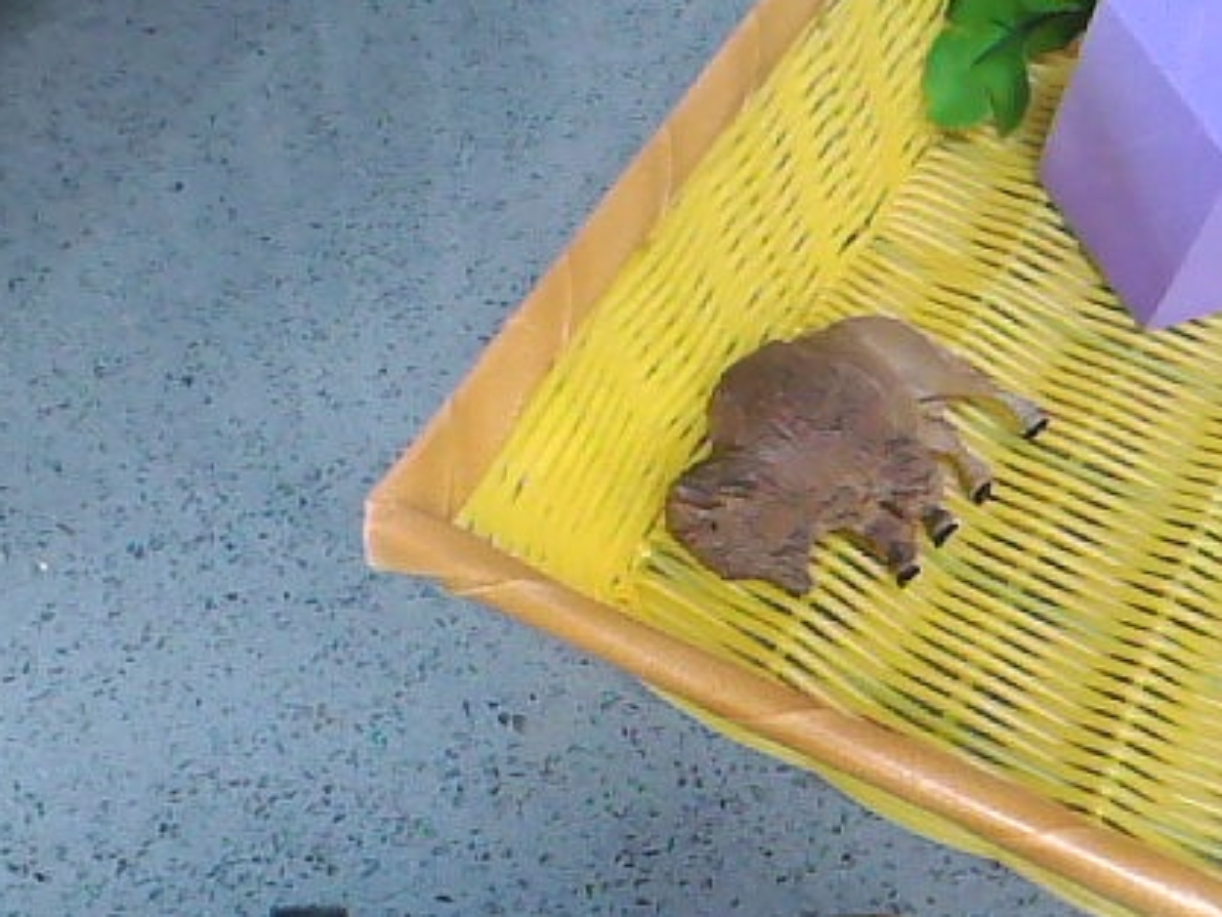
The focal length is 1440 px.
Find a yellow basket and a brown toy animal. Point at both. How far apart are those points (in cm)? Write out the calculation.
Yellow basket: pixel (1185, 684), depth ≈ 31.3 cm
Brown toy animal: pixel (833, 432), depth ≈ 31.2 cm
Offset across the image ≈ 9.3 cm
Depth offset = 31.3 - 31.2 = 0.1 cm
Total distance = sqrt(offset across the image^2 + depth offset^2) = sqrt(9.3^2 + 0.1^2) = 9.3 cm
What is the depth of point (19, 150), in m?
0.394
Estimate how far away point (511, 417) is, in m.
0.274
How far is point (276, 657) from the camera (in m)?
0.323
